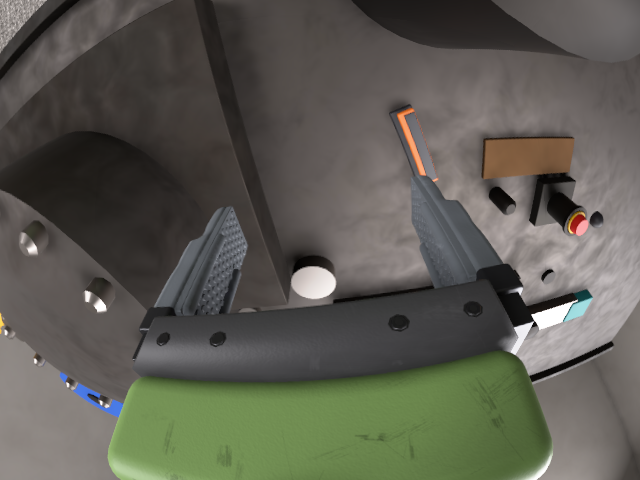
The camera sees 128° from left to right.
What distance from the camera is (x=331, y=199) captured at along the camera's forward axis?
15.47 inches

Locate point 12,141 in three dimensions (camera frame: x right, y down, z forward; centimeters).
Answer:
(-50.9, -16.3, 25.6)

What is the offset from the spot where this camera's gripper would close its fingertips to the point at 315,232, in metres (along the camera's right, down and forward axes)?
(-0.008, 0.003, 0.272)

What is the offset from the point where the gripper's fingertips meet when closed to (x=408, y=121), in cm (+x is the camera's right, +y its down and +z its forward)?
(10.3, -12.6, 15.8)

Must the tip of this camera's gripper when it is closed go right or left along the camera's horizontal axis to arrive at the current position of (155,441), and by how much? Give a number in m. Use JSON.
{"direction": "left", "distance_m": 0.036}

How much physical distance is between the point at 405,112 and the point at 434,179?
98mm

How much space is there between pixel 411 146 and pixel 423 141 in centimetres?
1.7

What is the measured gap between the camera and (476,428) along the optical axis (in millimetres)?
36

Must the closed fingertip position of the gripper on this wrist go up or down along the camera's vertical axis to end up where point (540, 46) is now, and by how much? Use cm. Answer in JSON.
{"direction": "up", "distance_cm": 9.9}

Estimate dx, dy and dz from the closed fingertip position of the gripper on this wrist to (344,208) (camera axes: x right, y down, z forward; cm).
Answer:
(3.3, -3.0, 24.8)

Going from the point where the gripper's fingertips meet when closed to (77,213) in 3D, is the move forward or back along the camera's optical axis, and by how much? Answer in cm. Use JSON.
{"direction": "forward", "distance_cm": 3.0}

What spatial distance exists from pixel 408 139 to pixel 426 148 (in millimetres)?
26

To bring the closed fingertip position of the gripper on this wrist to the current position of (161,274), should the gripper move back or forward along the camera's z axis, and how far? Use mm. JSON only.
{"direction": "forward", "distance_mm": 87}

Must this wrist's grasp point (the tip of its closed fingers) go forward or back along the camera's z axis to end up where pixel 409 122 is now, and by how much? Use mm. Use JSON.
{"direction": "forward", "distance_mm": 158}

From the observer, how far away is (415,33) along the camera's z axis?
0.722ft

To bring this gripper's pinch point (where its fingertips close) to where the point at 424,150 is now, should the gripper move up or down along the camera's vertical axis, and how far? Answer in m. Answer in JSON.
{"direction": "up", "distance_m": 0.097}

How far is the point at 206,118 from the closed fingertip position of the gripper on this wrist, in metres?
0.20

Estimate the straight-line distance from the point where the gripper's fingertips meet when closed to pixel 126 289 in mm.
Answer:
175

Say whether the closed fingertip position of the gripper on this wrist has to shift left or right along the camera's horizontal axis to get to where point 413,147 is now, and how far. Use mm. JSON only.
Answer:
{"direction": "right", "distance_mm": 114}

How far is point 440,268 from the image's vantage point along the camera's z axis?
0.11m
